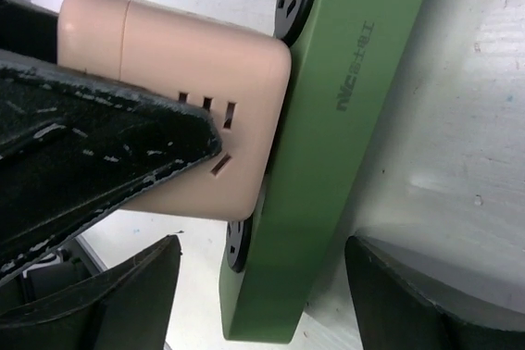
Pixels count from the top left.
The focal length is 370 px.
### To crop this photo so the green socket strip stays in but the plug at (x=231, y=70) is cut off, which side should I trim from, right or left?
left

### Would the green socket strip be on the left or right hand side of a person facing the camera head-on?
left

